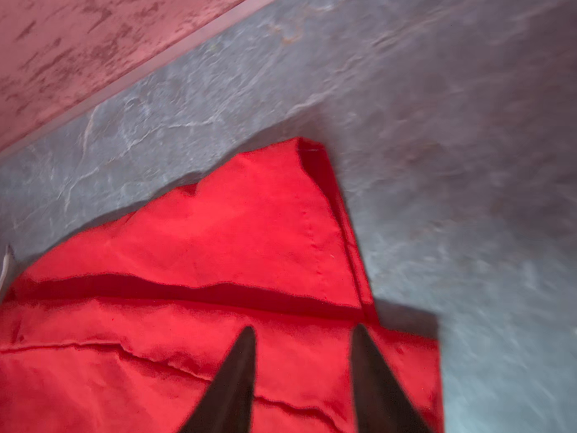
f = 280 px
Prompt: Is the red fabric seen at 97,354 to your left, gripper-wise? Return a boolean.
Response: true

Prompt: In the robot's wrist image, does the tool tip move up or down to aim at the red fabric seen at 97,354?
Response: down

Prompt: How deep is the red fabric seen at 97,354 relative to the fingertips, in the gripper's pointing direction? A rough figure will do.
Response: roughly 8 centimetres

